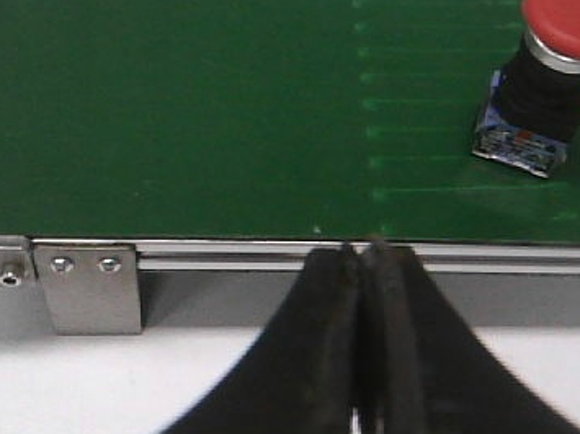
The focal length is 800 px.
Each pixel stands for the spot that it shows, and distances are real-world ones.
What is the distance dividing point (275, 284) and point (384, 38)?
0.119 m

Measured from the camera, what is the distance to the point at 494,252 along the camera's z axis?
0.297 meters

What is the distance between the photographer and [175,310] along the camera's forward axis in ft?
1.139

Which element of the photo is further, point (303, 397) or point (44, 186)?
point (44, 186)

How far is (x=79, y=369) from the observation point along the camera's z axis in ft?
1.087

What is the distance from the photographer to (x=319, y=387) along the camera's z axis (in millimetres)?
82

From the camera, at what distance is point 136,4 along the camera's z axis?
34.5 cm

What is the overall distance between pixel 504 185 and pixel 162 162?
0.430 feet

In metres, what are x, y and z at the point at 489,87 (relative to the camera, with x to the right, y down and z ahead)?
(0.086, -0.055, 0.336)

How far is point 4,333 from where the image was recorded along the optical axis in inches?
13.23

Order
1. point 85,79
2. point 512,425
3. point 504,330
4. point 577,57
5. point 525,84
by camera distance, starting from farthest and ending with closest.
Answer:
point 504,330, point 85,79, point 525,84, point 577,57, point 512,425

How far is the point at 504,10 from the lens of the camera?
0.364 metres

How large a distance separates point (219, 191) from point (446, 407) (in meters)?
0.225

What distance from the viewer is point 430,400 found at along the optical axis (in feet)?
0.255

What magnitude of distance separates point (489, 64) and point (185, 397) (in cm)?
18.7

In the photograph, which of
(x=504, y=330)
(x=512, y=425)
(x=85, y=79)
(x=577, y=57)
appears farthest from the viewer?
(x=504, y=330)

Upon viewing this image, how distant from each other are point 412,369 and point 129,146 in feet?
0.773

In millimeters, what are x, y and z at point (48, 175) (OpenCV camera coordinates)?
(-85, -15, 294)

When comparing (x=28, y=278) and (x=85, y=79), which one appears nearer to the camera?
(x=28, y=278)

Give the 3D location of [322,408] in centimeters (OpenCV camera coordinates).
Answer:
(0.3, 1.8, 7.8)

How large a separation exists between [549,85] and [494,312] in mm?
118

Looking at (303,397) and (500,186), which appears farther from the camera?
(500,186)

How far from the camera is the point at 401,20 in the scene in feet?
1.161
